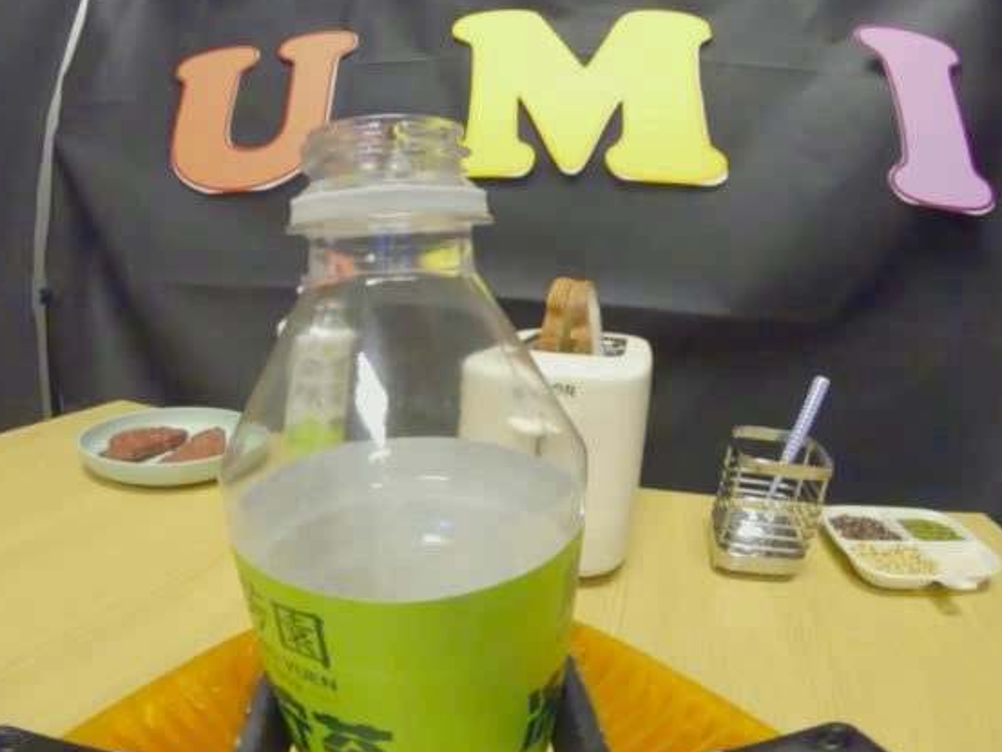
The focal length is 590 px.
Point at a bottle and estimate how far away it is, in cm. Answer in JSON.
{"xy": [399, 495], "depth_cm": 8.7}
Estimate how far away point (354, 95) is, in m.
0.658
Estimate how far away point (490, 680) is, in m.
0.089
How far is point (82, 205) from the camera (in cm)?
82.3
